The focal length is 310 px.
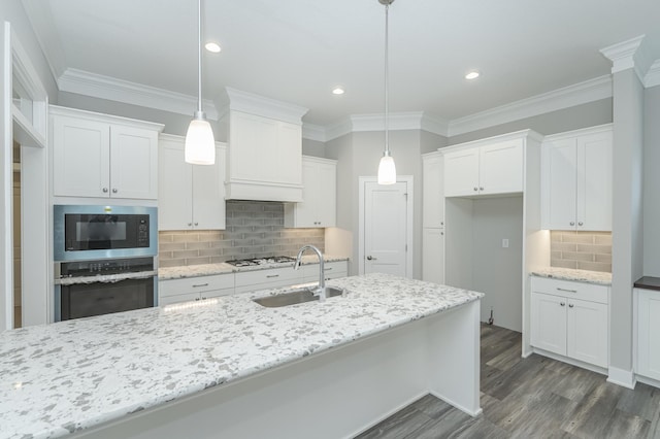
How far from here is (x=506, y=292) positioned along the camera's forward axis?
3.92 meters

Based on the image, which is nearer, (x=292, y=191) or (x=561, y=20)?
(x=561, y=20)

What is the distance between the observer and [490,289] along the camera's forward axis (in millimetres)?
4078

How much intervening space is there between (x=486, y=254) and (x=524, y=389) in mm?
1834

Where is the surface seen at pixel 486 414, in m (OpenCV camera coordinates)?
(1.14, 1.42, 2.27)

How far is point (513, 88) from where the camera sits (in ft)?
10.8

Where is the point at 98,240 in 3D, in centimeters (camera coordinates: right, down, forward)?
(-193, 18, 259)

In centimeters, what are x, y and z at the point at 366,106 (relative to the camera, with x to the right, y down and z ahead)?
(45, -140, 385)

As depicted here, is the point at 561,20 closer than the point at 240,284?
Yes

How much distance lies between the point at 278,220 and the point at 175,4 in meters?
2.65

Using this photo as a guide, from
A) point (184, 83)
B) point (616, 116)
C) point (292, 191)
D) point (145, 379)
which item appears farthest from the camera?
point (292, 191)

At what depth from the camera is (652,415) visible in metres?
2.24

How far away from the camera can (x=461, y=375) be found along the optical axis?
7.50 feet

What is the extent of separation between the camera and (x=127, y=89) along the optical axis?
3.21m

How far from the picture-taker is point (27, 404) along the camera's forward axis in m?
0.88

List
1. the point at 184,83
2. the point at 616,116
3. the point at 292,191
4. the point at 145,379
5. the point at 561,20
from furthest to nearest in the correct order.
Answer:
1. the point at 292,191
2. the point at 184,83
3. the point at 616,116
4. the point at 561,20
5. the point at 145,379

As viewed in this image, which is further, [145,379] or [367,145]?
[367,145]

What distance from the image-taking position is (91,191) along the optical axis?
2627 millimetres

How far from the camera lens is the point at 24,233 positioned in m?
2.25

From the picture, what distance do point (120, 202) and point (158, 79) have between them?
130cm

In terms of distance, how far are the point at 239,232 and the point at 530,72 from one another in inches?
140

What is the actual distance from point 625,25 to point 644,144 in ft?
3.99

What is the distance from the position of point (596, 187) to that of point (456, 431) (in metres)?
2.58
